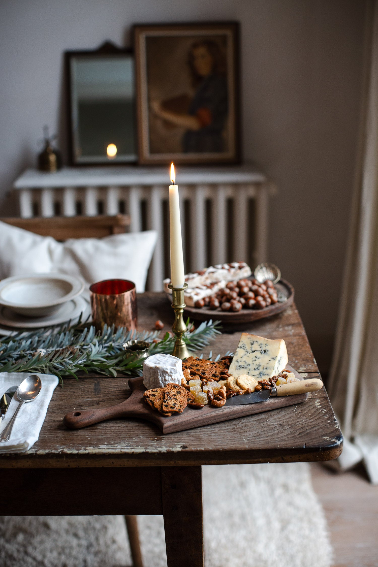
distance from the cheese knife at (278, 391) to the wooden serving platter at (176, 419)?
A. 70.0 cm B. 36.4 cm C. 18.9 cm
C. 18.9 cm
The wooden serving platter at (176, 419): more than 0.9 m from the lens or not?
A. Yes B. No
A. Yes
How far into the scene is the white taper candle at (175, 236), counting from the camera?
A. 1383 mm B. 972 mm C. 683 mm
A. 1383 mm
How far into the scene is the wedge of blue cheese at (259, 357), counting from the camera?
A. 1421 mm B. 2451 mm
A. 1421 mm
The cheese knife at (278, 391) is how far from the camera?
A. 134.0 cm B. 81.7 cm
A. 134.0 cm
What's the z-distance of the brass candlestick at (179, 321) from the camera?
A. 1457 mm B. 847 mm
A. 1457 mm
